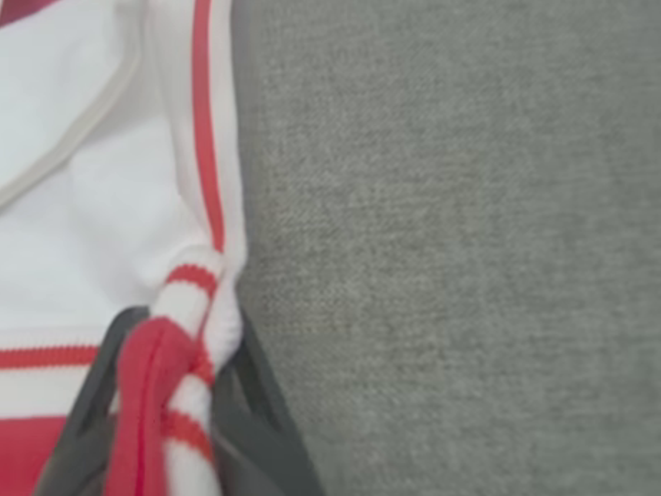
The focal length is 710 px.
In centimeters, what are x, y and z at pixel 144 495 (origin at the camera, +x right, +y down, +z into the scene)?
(-1.8, 2.4, 6.6)

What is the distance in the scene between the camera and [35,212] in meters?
0.110

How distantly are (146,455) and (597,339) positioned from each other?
0.067 m

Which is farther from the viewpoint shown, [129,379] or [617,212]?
[617,212]

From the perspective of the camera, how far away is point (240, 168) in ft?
0.403

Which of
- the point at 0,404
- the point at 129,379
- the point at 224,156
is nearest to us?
the point at 129,379

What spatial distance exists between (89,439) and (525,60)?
99 millimetres

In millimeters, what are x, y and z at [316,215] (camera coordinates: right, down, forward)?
(-3, -5, 118)

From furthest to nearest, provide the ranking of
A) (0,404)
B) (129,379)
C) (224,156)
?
(224,156) > (0,404) > (129,379)

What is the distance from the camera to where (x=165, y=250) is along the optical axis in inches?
3.98

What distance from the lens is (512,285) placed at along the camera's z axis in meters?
0.112

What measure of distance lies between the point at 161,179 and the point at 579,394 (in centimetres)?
6.7

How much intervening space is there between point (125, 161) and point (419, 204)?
48 mm

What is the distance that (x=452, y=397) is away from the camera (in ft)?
0.340

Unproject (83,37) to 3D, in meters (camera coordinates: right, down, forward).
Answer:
(-0.042, -0.037, 0.118)

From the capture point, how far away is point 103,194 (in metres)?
0.108

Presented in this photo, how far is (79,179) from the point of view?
0.361 ft

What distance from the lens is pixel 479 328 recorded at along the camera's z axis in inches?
4.27

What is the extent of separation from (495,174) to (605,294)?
0.025m

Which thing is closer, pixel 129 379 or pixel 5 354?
pixel 129 379

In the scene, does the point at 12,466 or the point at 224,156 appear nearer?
the point at 12,466

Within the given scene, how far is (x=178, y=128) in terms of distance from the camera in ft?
0.391

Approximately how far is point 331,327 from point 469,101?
0.048 metres
